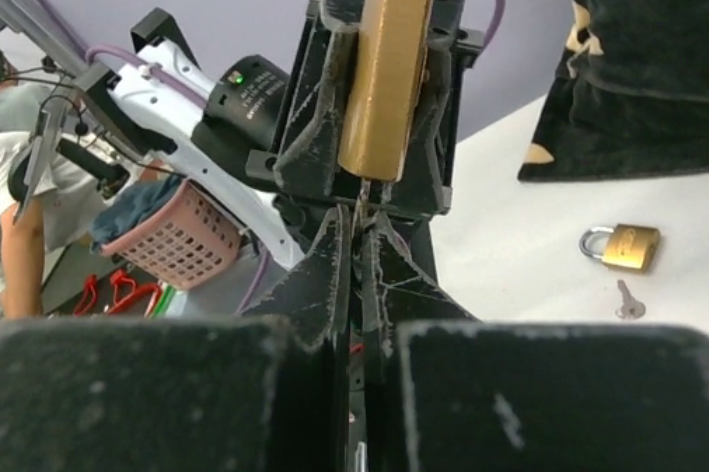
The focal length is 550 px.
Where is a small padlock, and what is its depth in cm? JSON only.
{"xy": [622, 244], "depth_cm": 52.5}
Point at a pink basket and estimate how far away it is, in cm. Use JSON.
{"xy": [184, 233], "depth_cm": 92.3}
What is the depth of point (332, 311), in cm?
8.1
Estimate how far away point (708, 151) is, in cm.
54.4
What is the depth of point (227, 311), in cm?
89.8
